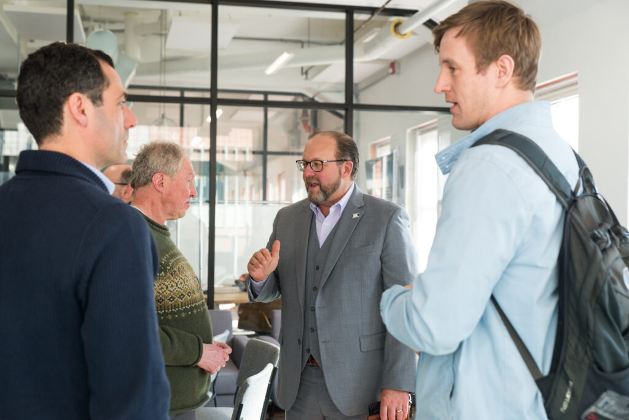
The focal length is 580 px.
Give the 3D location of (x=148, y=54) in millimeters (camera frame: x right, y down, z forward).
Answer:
(-1605, -1504, 5609)

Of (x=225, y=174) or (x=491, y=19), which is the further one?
(x=225, y=174)

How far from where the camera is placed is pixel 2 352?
1111 mm

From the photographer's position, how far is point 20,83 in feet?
3.87

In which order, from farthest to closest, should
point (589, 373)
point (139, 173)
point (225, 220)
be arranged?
1. point (225, 220)
2. point (139, 173)
3. point (589, 373)

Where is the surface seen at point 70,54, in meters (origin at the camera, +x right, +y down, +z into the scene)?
(-0.49, -0.32, 1.18)

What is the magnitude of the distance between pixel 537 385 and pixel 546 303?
17cm

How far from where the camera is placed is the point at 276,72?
5.91 meters

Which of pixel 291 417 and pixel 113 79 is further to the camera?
pixel 291 417

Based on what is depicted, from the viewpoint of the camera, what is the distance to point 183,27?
5.70 m

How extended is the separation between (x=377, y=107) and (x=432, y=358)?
4.94 metres

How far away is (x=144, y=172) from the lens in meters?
2.20

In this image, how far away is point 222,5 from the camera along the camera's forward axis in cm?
578

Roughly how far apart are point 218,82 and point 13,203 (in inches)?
188

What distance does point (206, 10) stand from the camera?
18.8ft

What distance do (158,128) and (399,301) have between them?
15.7 feet

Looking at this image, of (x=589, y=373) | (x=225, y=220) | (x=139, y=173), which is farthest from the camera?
(x=225, y=220)

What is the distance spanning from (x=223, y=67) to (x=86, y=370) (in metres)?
4.95

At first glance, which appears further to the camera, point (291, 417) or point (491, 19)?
point (291, 417)

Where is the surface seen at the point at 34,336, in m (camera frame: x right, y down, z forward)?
(-0.53, 0.24, 1.10)

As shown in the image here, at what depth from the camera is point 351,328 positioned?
2348 mm

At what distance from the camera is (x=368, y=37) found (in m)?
6.03

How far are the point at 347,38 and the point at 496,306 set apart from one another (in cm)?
517
